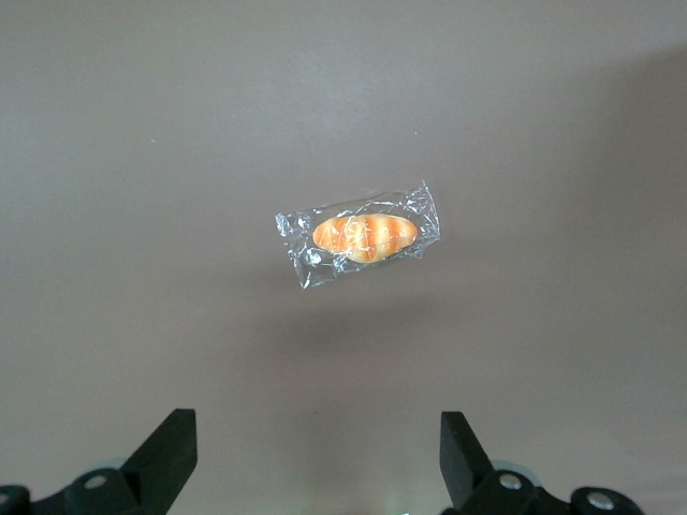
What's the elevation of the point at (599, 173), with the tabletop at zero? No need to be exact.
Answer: Roughly 0 inches
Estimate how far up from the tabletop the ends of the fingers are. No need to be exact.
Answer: Roughly 16 inches
